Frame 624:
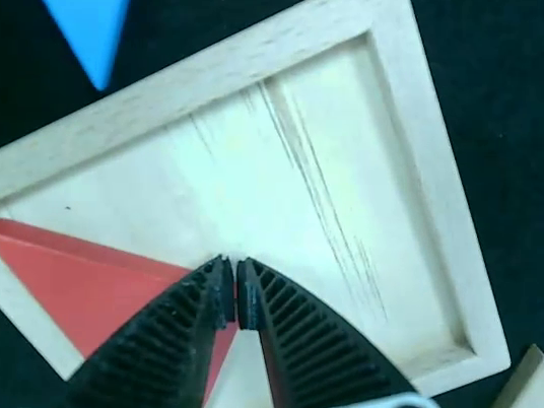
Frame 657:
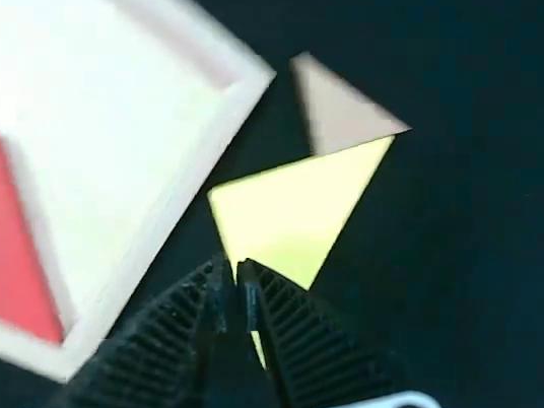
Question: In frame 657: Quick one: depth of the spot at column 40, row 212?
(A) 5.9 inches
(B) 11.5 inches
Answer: (A)

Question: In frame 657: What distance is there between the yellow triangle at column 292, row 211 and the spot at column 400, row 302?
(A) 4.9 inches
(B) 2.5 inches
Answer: (B)

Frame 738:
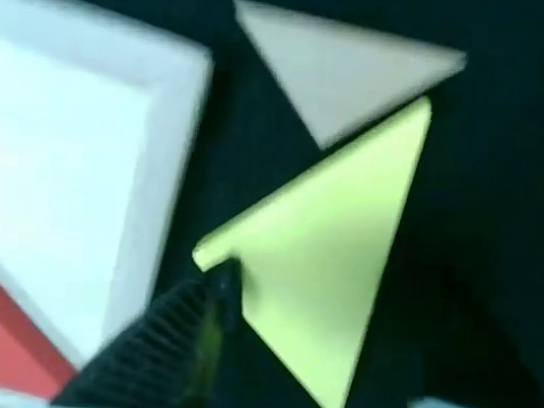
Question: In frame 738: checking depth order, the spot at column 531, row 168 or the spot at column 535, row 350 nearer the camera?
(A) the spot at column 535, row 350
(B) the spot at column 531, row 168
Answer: (B)

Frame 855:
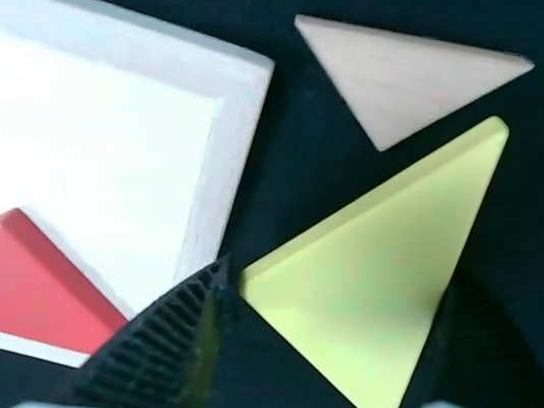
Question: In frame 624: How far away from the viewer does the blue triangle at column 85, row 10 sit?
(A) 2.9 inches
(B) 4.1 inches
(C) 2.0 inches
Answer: (B)

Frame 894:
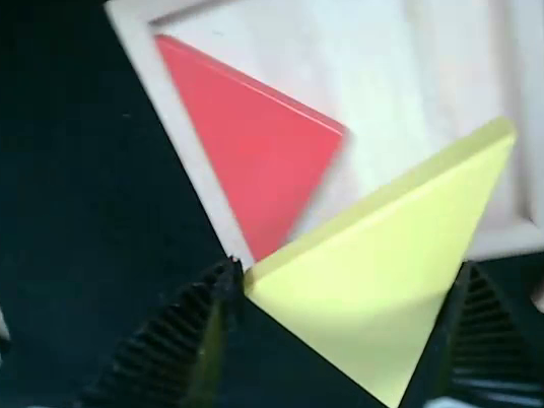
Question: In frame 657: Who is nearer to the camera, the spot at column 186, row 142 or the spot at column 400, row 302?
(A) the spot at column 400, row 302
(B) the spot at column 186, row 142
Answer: (B)

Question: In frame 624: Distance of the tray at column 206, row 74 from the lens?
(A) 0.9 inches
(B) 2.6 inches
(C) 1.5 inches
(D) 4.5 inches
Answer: (D)

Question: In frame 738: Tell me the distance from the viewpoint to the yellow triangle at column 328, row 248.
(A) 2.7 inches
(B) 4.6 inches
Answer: (B)

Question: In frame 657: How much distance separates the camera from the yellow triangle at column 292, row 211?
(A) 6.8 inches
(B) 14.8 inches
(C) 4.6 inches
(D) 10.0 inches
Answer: (A)

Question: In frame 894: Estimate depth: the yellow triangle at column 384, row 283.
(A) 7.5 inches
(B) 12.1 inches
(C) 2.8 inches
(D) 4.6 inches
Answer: (D)

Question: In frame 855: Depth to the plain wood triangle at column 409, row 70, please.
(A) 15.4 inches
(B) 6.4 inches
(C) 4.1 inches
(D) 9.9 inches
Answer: (C)

